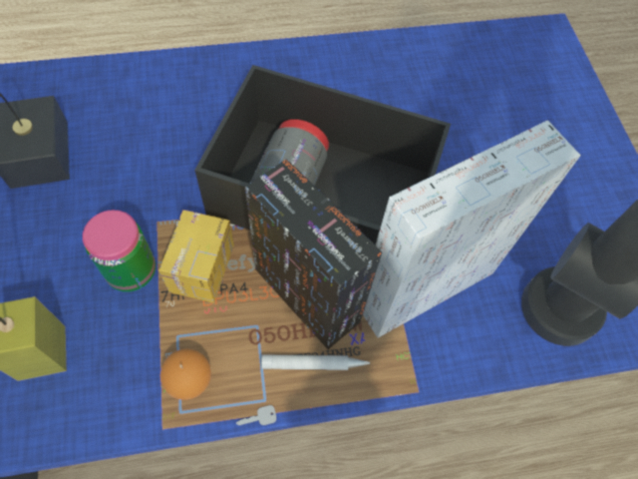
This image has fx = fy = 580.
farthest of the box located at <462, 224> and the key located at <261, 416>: The key
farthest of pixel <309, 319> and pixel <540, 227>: Pixel <540, 227>
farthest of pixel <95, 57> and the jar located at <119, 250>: Pixel <95, 57>
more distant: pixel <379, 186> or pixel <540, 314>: Pixel <379, 186>
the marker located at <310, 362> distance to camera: 750 millimeters
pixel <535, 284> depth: 799 millimeters
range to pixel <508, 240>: 727 millimeters
